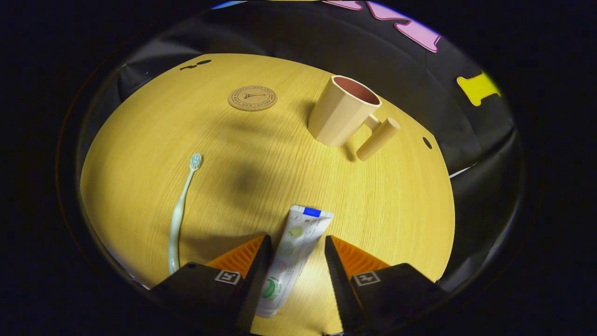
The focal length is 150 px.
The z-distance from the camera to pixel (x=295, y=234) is 0.13 meters.
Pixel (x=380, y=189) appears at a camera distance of 0.21 meters.
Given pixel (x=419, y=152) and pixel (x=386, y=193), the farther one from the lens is pixel (x=419, y=152).
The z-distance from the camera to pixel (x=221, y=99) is 0.21 meters.
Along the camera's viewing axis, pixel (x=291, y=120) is 0.23 meters out.
